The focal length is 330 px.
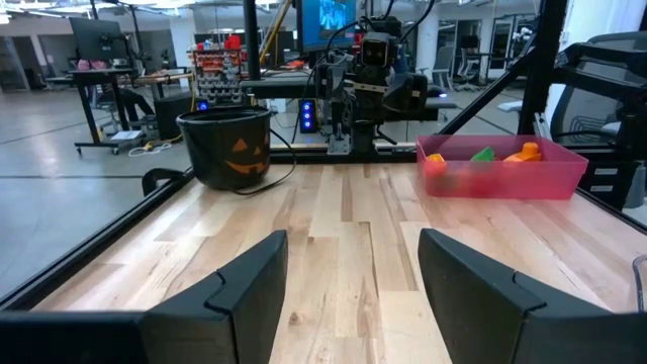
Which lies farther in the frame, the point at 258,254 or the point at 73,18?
the point at 73,18

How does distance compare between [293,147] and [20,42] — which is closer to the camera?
[293,147]

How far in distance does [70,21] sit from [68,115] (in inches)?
81.60

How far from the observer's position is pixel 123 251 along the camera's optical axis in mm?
432

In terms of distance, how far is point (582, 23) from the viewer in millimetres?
2425

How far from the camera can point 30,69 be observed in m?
4.743

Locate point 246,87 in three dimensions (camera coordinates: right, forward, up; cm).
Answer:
(-31.1, 126.6, 37.8)

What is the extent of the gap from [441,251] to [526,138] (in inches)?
27.73

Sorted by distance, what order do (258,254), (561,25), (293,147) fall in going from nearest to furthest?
(258,254) → (561,25) → (293,147)

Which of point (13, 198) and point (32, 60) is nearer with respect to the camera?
point (13, 198)

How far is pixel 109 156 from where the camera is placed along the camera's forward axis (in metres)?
3.700

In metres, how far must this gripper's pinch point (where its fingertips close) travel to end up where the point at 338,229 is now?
0.365

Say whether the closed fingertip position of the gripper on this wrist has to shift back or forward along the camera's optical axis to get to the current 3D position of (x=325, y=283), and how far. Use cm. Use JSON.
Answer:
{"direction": "forward", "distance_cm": 25.2}

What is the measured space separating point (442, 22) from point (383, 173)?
4.377 metres

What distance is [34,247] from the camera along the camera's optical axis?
199.3 cm

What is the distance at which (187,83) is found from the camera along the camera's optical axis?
5.063 meters

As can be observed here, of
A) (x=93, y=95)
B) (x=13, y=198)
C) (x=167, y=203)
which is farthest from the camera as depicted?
(x=93, y=95)

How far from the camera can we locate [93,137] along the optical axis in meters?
3.758

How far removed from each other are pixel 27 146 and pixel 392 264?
543.9 centimetres

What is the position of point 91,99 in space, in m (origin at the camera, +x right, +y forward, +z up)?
(-2.903, 4.006, 1.056)

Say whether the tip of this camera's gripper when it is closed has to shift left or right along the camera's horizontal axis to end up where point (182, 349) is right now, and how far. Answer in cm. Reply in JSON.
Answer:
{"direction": "left", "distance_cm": 2.9}

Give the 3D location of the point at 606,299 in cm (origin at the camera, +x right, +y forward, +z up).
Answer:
(27.9, 32.4, -11.5)

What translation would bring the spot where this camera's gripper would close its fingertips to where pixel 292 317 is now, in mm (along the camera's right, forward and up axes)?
(-43, 205, -109)

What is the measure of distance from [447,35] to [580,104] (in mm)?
3055

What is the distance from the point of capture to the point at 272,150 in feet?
2.572

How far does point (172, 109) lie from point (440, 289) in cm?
443.6

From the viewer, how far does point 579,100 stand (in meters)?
1.686
